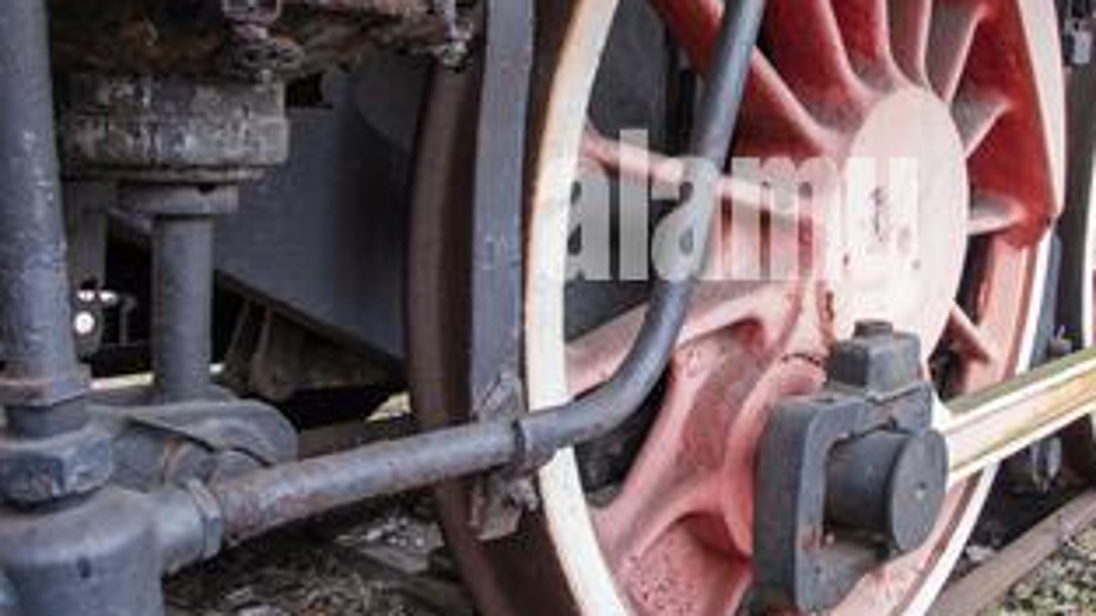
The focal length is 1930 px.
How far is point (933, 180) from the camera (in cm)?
377.1
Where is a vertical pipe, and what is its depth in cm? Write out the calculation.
Position in the image: (183, 309)
Endpoints: (180, 400), (183, 218)
Size in pixels = √((183 − 180)² + (400 − 218)²) = 182 px
True size ≈ 24.7 cm
Depth = focal length × true size / size in pixels = 1930 × 24.7 / 182 = 261.9 cm
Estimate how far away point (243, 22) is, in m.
2.448
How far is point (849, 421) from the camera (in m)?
3.357
